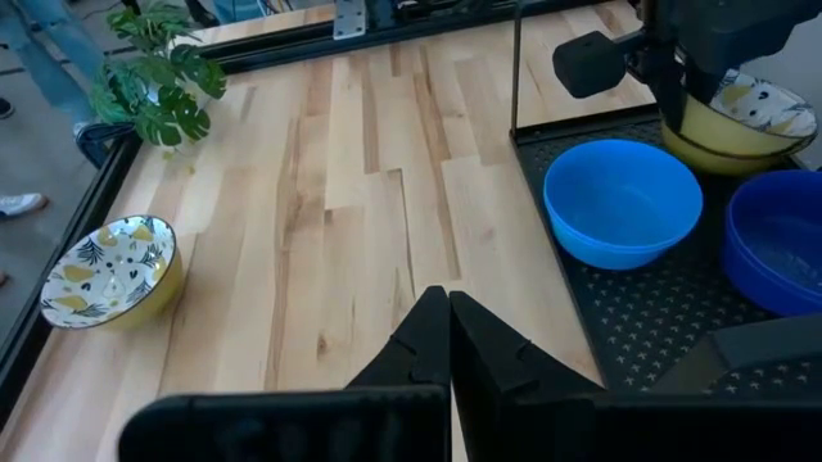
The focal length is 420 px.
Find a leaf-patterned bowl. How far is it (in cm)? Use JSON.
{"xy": [116, 280], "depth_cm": 41.2}
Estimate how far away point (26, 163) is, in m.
2.06
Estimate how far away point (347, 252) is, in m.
0.41
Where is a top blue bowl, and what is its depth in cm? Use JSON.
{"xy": [623, 194], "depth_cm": 38.3}
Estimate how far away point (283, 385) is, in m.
0.34
